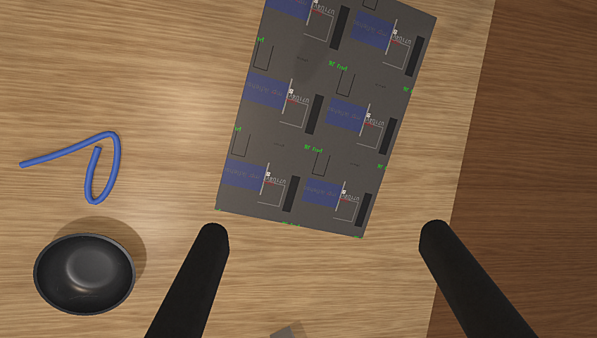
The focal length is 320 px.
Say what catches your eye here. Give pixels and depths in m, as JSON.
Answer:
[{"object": "book", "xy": [322, 110], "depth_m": 0.308}, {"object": "bowl", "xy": [84, 274], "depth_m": 0.321}]

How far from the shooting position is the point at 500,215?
46.70 inches

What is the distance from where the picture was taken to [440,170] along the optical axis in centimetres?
38.4

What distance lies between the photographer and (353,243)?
382 millimetres

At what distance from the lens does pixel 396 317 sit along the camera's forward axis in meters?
0.421

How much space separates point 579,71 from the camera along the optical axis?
111.4 cm

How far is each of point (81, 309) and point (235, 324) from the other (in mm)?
160

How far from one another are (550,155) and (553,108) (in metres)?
0.175

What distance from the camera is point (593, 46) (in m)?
1.104

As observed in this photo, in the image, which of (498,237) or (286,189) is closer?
(286,189)

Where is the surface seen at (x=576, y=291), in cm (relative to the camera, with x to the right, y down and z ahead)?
(120.4, 52.8, 136.3)

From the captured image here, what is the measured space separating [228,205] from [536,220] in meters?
1.366

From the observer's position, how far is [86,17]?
276 mm

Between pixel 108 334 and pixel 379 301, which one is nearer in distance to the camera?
pixel 108 334

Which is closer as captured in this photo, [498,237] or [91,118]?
[91,118]

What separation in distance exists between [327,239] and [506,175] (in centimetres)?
106.4

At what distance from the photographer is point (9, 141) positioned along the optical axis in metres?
0.285

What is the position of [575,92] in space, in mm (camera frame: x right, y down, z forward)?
(994, -274, 1131)
